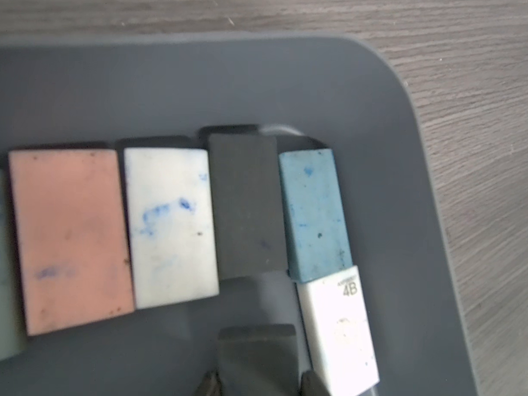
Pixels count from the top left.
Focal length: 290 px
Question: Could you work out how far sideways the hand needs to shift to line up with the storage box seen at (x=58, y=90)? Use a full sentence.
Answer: The left-right offset of the storage box seen at (x=58, y=90) with respect to the end effector is 4.8 cm to the left.

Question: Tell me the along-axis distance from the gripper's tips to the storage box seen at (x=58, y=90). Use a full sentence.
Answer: Along where the gripper points, the separation between its tips and the storage box seen at (x=58, y=90) is 1.4 cm.

